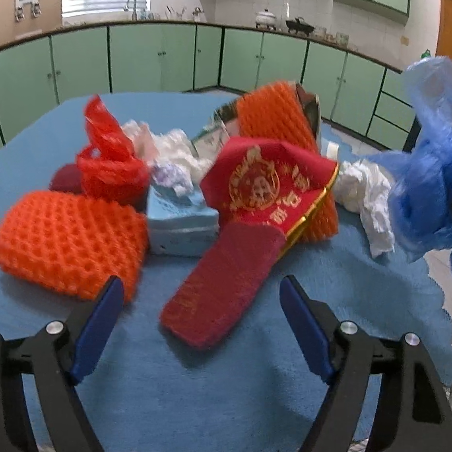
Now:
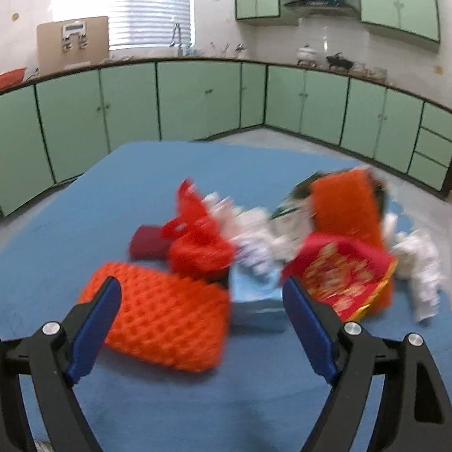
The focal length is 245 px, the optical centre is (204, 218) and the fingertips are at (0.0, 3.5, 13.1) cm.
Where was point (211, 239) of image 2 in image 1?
[121, 157]
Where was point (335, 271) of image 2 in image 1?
[263, 179]
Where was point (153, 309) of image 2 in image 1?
[60, 230]
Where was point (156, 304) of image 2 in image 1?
[64, 225]
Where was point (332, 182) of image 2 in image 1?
[258, 95]
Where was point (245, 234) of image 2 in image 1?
[163, 155]
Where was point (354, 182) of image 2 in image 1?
[283, 93]
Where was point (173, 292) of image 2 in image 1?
[84, 214]
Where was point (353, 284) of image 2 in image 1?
[286, 194]
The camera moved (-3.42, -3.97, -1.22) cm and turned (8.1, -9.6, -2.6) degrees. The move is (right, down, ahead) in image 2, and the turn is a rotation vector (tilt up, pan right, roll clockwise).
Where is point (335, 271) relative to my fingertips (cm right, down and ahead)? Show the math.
In image 1: (263, 179)
Lens distortion: too large to triangulate
Estimated depth ~ 17.3 cm
Right of the camera ~ 10.5 cm
Down from the camera ~ 4.3 cm
Offset = (right, down, depth) - fingertips = (10.5, 4.3, 17.3) - (0.0, 3.5, 13.1) = (10.5, 0.8, 4.2) cm
Would closing now pinch that exact spot? no
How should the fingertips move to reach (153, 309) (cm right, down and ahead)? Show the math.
In image 1: (60, 230)
Lens distortion: too large to triangulate
Estimated depth ~ 16.2 cm
Right of the camera ~ -3.5 cm
Down from the camera ~ 6.4 cm
Offset = (right, down, depth) - fingertips = (-3.5, 6.4, 16.2) - (0.0, 3.5, 13.1) = (-3.5, 2.9, 3.1) cm
Would closing now pinch that exact spot? no
